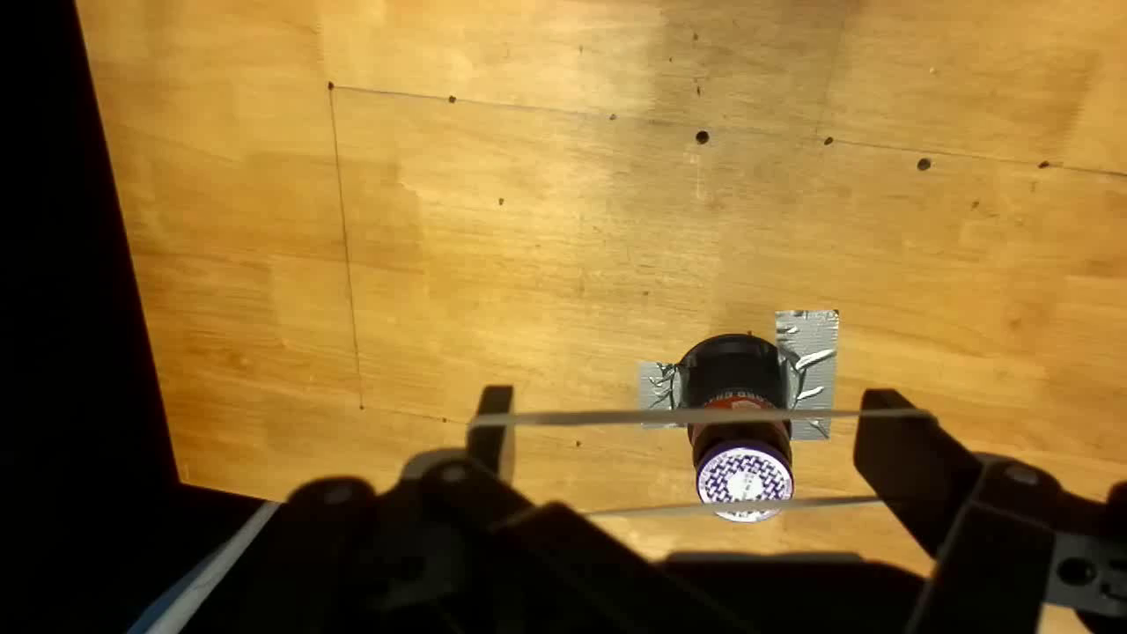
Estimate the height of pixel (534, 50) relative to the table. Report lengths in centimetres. ~0.0 centimeters
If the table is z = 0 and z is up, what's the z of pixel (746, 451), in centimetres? ~14.2 centimeters
